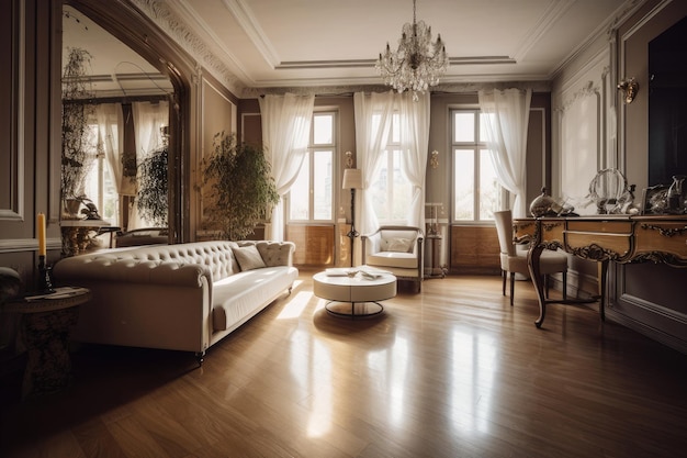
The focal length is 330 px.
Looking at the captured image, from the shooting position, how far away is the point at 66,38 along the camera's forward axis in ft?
6.77

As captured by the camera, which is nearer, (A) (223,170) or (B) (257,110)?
(A) (223,170)

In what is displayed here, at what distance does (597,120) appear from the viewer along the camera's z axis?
11.3 feet

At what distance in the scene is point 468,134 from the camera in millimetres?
4824

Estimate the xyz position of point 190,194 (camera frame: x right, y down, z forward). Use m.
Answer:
(-1.65, -0.37, 3.53)

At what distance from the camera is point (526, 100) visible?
14.9ft

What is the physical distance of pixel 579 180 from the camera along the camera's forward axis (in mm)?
3820

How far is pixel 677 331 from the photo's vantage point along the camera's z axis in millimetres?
2166

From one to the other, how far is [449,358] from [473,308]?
4.01ft

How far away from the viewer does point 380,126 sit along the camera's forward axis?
4.66 metres

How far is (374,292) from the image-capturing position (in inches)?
102

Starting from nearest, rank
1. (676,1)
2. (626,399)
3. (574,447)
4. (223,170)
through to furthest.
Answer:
1. (574,447)
2. (626,399)
3. (676,1)
4. (223,170)

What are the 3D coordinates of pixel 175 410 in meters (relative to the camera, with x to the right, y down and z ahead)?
(-0.73, 0.78, 1.41)

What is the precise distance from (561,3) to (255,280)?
12.3 feet

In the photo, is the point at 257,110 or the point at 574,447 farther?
the point at 257,110

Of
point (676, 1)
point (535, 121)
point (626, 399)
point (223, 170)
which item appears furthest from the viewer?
point (535, 121)

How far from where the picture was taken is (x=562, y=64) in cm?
418

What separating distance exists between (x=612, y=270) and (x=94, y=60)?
437 centimetres

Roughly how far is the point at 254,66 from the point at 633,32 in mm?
4009

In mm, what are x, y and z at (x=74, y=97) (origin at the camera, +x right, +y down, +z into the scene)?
(-1732, -847, 2107)

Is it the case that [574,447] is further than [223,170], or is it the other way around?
[223,170]

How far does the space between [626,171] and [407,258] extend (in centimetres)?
211

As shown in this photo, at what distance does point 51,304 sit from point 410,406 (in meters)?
1.71
